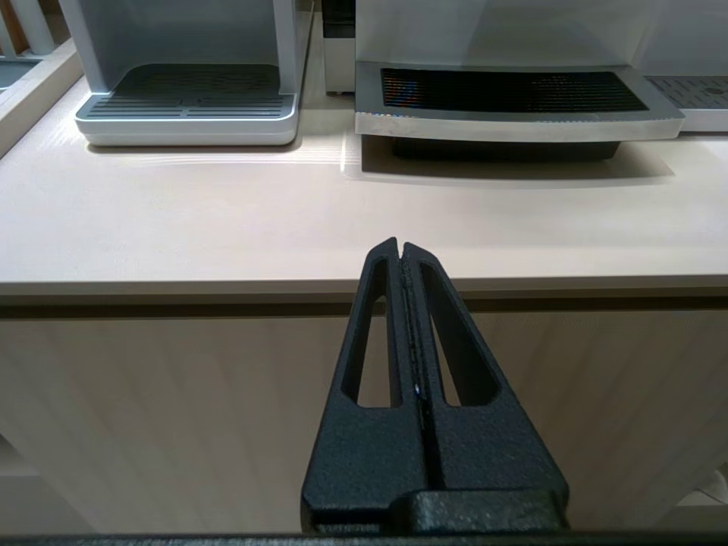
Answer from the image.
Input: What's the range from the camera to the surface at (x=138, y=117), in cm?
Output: 48.3 cm
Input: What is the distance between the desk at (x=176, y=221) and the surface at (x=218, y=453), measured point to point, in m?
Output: 0.270 m
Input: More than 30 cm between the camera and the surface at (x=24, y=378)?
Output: yep
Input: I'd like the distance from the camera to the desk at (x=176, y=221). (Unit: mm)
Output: 417 mm
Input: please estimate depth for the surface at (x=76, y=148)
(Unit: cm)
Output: 50.2 cm
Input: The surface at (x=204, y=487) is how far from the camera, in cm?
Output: 59.6 cm
